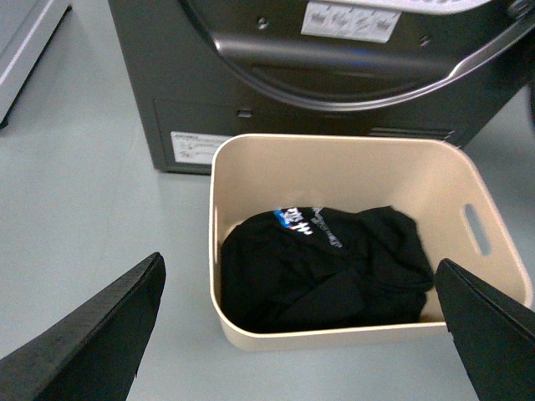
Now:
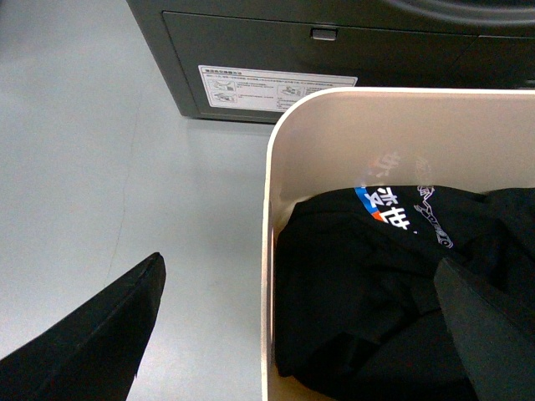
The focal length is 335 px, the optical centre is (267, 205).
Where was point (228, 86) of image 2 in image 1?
[189, 146]
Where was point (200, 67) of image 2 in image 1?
[172, 132]
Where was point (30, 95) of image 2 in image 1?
[38, 157]
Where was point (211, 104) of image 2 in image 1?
[177, 160]
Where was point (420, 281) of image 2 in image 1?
[317, 265]
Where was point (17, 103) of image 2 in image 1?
[26, 162]
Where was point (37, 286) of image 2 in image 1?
[29, 294]
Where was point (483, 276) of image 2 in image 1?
[359, 262]
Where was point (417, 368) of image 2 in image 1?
[316, 315]
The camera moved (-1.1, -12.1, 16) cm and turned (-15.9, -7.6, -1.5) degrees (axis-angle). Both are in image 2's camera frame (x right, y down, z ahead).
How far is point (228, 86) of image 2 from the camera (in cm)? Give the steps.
In image 1: (189, 146)
Lens distortion: small
Corrected for the turn = (189, 146) rotated by (15.9, 7.6, 1.5) degrees = (233, 43)
Shift in y = 43 - 86 = -43 px
Pixels from centre = 43 - 205 = -162 px
Depth = (focal length × move down - pixels from centre × move ahead) / shift = (335 × (-12.1) - (-162) × 16) / (-43) = (-4053.5 - (-2592)) / (-43) = -1461.5 / (-43) = 34.0 cm
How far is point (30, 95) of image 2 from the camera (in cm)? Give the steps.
In image 1: (38, 157)
Lens distortion: small
Corrected for the turn = (38, 157) rotated by (15.9, 7.6, 1.5) degrees = (85, 58)
Shift in x = 85 - 30 = 55 px
Pixels from centre = 85 - 267 = -182 px
Depth = (focal length × move right - pixels from centre × move ahead) / shift = (335 × (-1.1) - (-182) × 16) / 55 = (-368.5 - (-2912)) / 55 = 2543.5 / 55 = 46.2 cm
